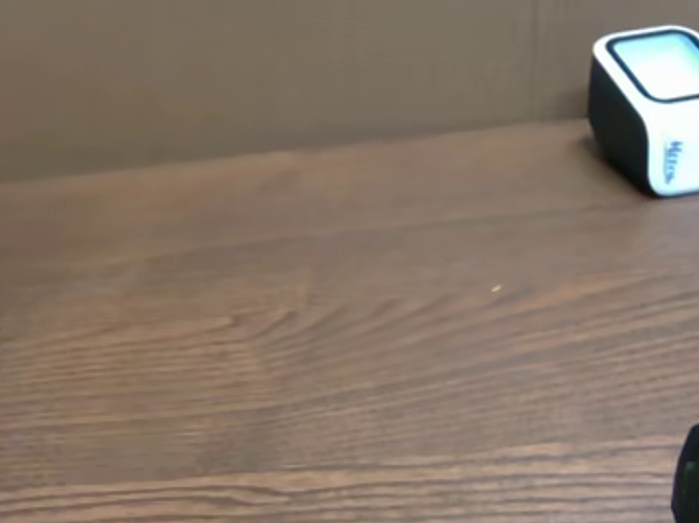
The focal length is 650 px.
(1) Under 20cm from my fingertips to the white scanner box @ column 680, row 116? (yes/no)
Solution: no
